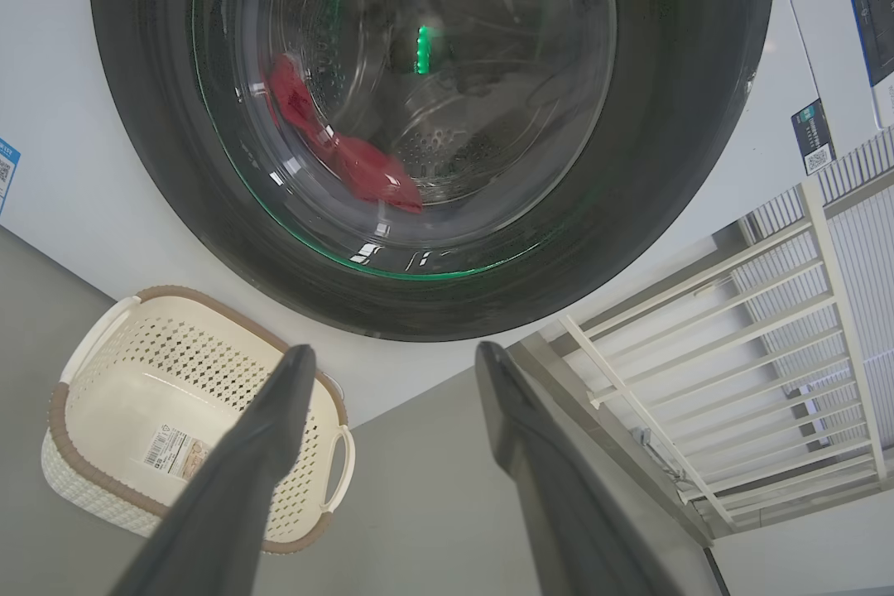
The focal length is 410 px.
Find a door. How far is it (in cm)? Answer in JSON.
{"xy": [651, 206], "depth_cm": 34.1}
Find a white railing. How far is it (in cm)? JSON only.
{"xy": [843, 300], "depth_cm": 145.6}
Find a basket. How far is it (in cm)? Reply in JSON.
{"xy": [56, 414], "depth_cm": 31.0}
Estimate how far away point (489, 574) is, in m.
0.841
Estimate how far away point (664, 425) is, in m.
2.046
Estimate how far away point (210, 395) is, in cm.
57.1
